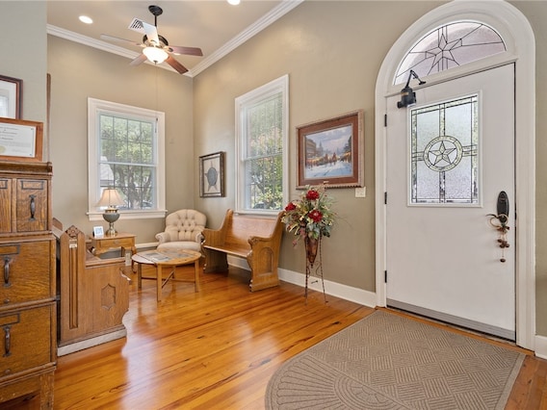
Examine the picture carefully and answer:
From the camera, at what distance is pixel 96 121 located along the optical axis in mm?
4880

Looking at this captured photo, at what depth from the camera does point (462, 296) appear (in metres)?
2.40

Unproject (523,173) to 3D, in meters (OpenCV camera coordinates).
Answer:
(1.86, -0.23, 2.07)

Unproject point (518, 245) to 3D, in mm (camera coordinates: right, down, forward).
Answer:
(1854, 310, 2102)

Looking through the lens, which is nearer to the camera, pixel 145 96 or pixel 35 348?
pixel 35 348

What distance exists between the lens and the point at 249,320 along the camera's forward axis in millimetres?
2695

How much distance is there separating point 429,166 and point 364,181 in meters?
0.67

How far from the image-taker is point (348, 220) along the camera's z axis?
3250mm

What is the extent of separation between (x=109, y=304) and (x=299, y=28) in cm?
379

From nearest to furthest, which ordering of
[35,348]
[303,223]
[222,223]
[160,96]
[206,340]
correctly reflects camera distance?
[35,348] < [206,340] < [303,223] < [222,223] < [160,96]

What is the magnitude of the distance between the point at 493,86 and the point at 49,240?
125 inches

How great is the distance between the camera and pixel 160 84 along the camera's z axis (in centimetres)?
552

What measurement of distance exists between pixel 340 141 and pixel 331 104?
49 centimetres

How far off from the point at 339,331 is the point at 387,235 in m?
1.08

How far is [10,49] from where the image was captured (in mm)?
1994

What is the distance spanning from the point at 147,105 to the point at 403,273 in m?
5.06

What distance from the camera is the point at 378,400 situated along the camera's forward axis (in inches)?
63.1

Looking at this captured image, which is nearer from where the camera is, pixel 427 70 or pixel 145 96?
pixel 427 70

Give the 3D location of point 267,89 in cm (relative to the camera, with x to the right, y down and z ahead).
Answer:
(-8, -168, 421)

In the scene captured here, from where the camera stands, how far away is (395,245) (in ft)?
9.35

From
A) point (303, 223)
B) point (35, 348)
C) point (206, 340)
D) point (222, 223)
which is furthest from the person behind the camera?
point (222, 223)

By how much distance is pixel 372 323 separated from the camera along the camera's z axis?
2568mm

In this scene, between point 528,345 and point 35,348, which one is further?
point 528,345
